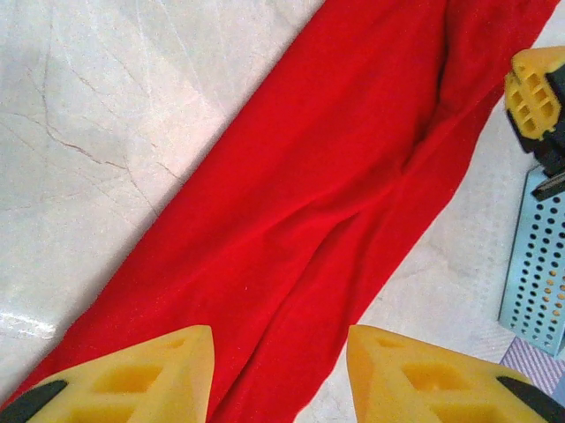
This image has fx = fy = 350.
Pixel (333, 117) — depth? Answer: 22 cm
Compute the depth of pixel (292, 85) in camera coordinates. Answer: 20 cm
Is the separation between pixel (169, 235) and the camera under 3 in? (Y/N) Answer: N
